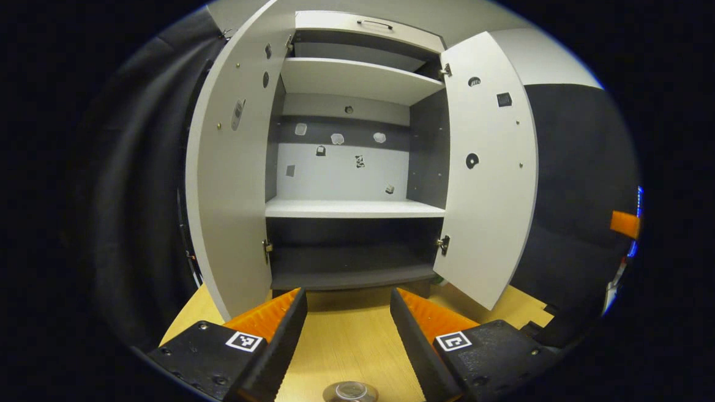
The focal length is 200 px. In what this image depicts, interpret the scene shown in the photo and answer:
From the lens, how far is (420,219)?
61.5 cm

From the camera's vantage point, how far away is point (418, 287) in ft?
1.949

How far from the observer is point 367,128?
0.664 meters

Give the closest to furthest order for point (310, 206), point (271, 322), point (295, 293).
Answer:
point (271, 322)
point (295, 293)
point (310, 206)

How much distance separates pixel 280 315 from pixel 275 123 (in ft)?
1.816

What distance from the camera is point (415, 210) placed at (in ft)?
1.559

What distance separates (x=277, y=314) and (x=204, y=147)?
167mm

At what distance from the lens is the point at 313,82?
512 mm

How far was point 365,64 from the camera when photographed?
1.329ft

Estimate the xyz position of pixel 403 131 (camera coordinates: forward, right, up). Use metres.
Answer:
(0.700, 0.180, 0.304)

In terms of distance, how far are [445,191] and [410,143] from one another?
30.7 cm

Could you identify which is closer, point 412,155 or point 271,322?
point 271,322

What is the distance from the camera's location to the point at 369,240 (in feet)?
2.346

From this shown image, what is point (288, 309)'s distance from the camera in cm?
10.7

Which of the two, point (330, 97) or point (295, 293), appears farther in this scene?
point (330, 97)

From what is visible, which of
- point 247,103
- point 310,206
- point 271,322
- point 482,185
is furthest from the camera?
point 310,206

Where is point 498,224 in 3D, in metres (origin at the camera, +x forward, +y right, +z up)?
(0.315, 0.283, -0.050)

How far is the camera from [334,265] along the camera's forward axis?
0.528m

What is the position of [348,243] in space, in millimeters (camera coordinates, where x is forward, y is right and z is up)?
(694, -34, -174)

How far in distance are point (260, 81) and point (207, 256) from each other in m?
0.304

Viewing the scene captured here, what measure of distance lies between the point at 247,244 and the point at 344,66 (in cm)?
53.2

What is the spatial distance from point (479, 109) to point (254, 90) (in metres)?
0.458

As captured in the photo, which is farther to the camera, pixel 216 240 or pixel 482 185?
pixel 482 185
